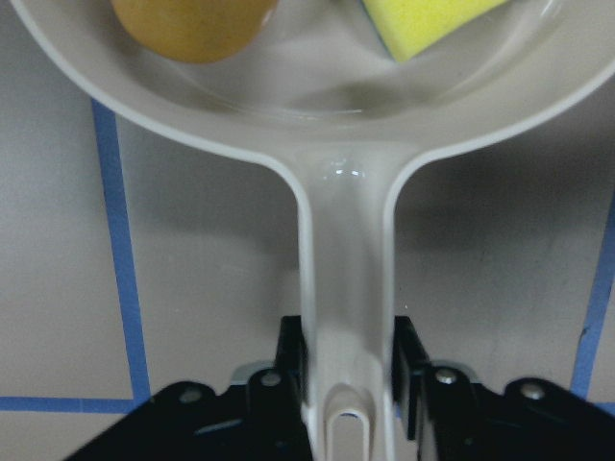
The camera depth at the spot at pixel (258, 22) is 0.167 m.
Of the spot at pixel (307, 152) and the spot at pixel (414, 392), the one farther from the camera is the spot at pixel (307, 152).
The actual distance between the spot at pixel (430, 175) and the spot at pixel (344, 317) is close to 0.084 m.
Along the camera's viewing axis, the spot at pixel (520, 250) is 0.216 m out.
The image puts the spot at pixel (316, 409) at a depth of 0.153 m.
